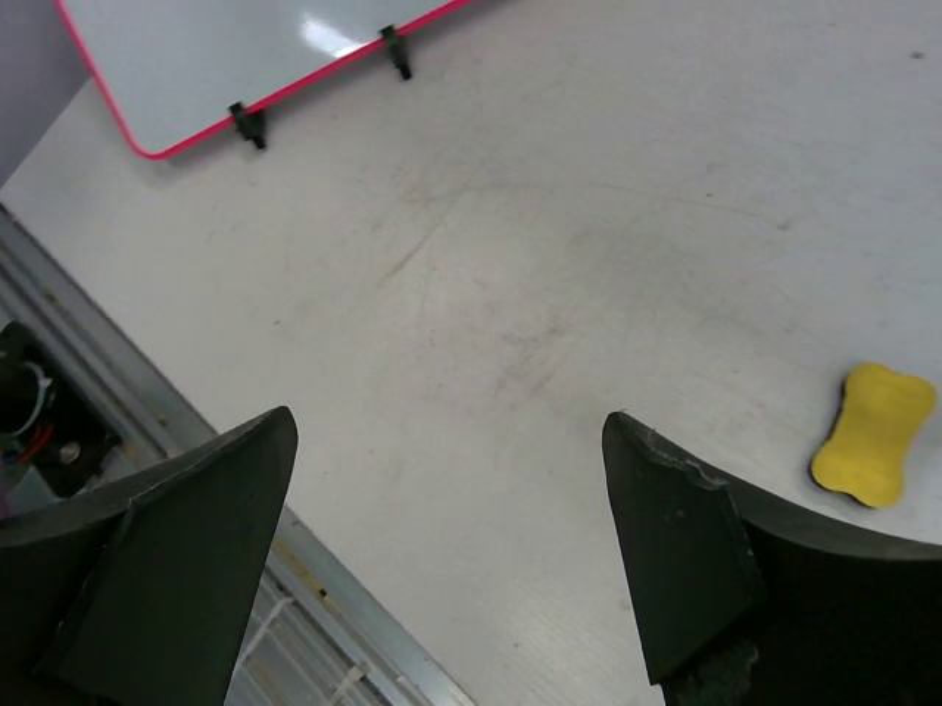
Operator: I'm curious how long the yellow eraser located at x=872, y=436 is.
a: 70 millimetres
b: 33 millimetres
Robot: a: 70 millimetres
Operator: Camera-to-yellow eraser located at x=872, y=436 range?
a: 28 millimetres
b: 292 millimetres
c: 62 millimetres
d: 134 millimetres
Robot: b: 292 millimetres
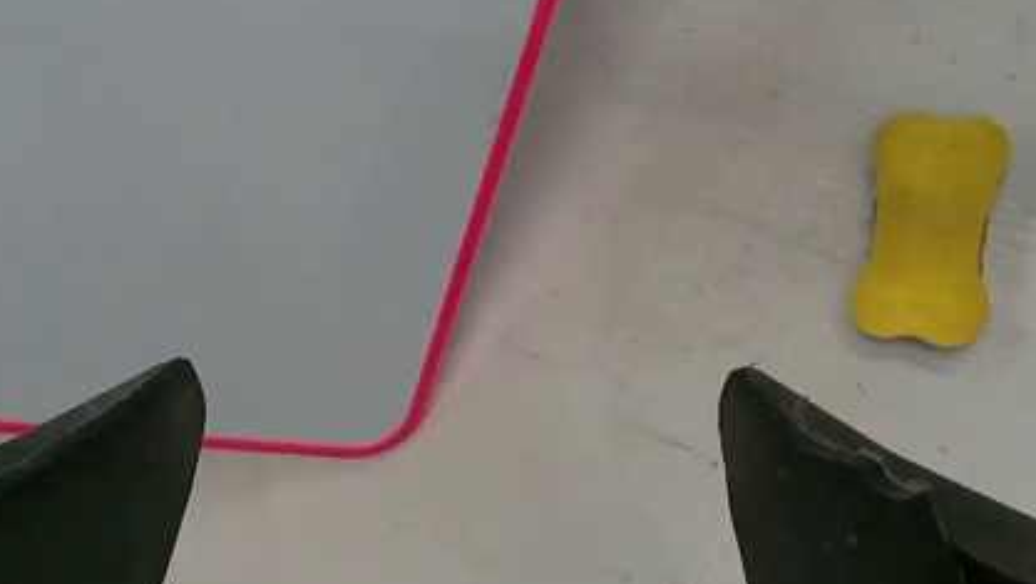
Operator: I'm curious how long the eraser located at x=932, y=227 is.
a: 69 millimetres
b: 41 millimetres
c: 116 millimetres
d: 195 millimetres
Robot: a: 69 millimetres
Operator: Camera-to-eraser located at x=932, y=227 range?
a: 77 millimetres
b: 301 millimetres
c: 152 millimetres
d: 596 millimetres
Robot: b: 301 millimetres
